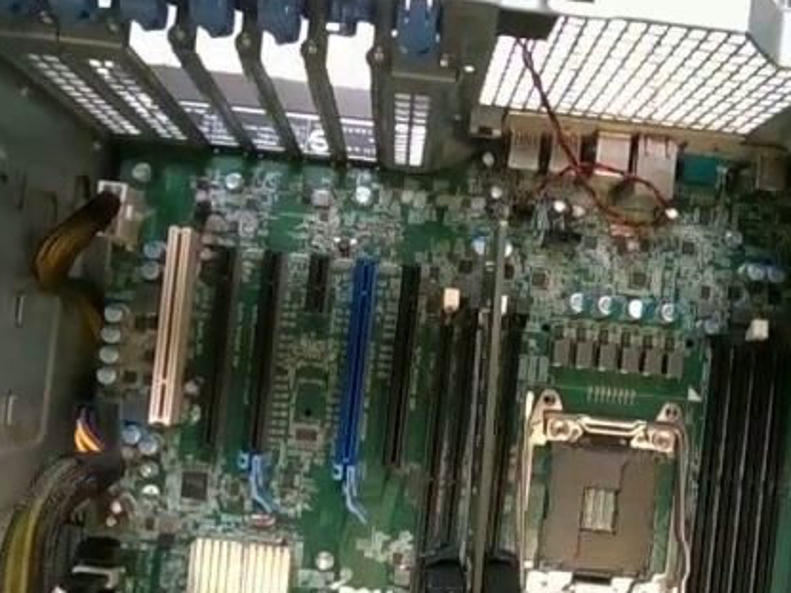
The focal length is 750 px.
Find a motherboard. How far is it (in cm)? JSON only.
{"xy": [336, 344], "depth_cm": 33.8}
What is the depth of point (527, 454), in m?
0.336
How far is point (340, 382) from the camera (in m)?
0.338
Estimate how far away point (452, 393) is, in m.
0.336
